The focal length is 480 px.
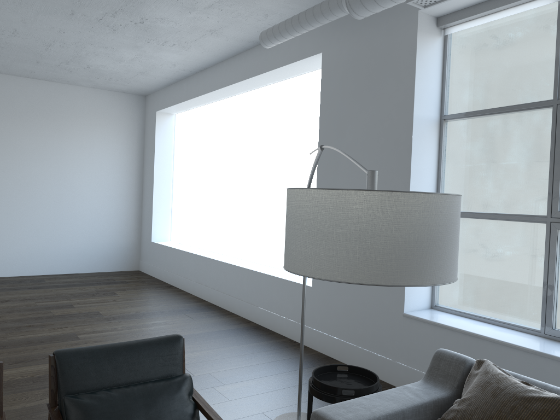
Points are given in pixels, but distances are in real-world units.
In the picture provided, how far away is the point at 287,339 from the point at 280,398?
149cm

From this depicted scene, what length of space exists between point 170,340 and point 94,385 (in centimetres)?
42

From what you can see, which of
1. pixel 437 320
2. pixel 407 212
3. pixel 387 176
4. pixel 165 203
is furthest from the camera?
pixel 165 203

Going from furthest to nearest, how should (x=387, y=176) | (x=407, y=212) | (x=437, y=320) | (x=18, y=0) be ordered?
1. (x=18, y=0)
2. (x=387, y=176)
3. (x=437, y=320)
4. (x=407, y=212)

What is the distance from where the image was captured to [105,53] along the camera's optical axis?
627 cm

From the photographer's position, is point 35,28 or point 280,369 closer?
point 280,369

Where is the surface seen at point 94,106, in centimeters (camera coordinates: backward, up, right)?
(-846, 180, -323)

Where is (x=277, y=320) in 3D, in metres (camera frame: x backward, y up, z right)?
(-5.20, -1.18, -0.03)

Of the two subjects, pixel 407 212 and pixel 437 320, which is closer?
pixel 407 212

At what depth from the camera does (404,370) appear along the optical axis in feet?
12.3

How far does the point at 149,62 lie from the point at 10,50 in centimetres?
175

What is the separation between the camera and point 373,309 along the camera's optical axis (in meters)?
4.05

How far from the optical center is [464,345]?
3.34 meters

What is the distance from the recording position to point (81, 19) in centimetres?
508

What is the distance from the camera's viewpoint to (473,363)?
2432 mm

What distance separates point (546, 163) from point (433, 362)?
14.6 metres

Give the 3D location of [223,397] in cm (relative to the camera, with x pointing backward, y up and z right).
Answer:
(-347, -134, -40)

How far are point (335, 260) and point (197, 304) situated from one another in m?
5.58

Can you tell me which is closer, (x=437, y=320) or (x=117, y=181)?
(x=437, y=320)

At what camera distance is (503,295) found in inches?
565

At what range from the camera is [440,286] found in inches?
549

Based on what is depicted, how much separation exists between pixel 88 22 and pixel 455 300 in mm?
12016

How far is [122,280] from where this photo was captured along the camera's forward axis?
7.94 meters
